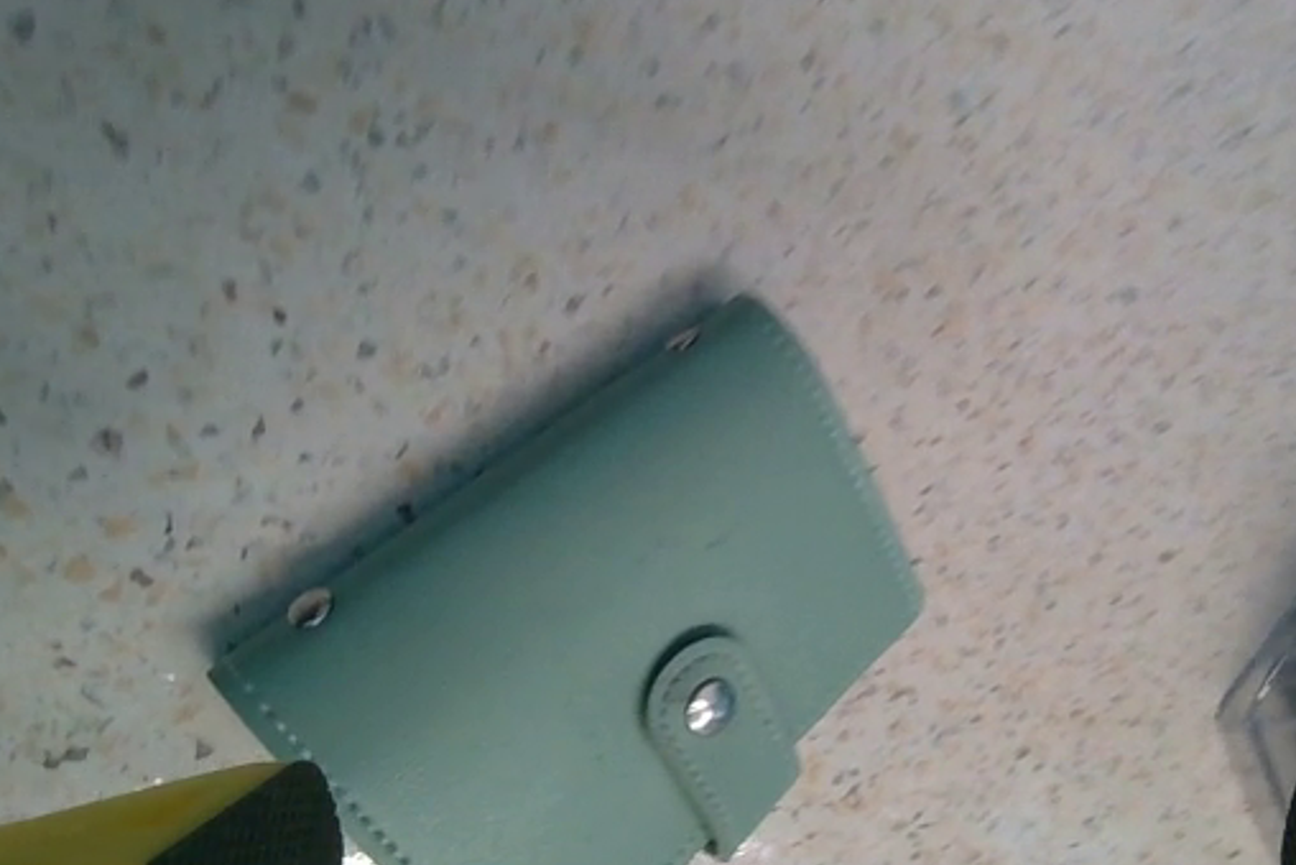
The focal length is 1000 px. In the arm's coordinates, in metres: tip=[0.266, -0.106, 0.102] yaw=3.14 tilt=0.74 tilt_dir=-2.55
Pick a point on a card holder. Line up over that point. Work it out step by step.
Card holder: at (529, 697)
Going straight down, the gripper lands at: (520, 640)
Offset right in the picture ≈ 0.001 m
Offset up in the picture ≈ -0.009 m
Picture right, in the arm's axes = (cos(yaw), sin(yaw)) = (cos(3.14), sin(3.14)) = (-1.000, 0.002)
Picture up, in the arm's axes = (-sin(yaw), cos(yaw)) = (-0.002, -1.000)
Move = offset right · picture right + offset up · picture up = 0.001 · (-1.000, 0.002) + (-0.009) · (-0.002, -1.000) = (-0.001, 0.009) m
Target = tip + move = (0.266, -0.106) + (-0.001, 0.009) = (0.265, -0.097) m
Distance to move = √((-0.001)² + 0.009²) = 0.009 m
Lined up to begin with (within 0.02 m)? 0.009 < 0.02, so yes
